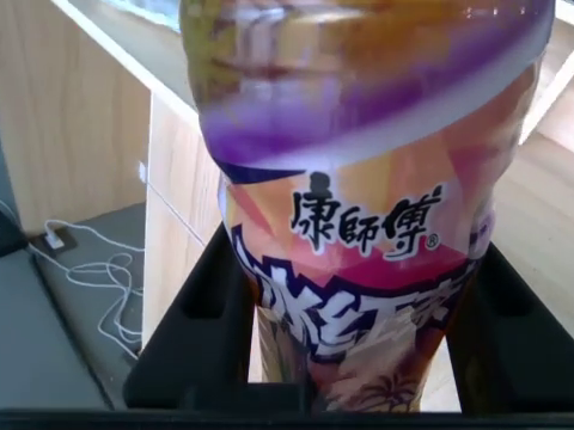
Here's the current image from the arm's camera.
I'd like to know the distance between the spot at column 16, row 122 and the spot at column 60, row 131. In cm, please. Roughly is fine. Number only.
12

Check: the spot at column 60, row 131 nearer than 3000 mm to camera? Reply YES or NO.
YES

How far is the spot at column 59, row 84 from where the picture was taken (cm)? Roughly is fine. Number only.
123

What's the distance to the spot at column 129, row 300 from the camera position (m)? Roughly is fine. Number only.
1.42

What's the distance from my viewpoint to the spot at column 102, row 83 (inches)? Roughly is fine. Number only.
52

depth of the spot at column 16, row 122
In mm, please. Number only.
1232

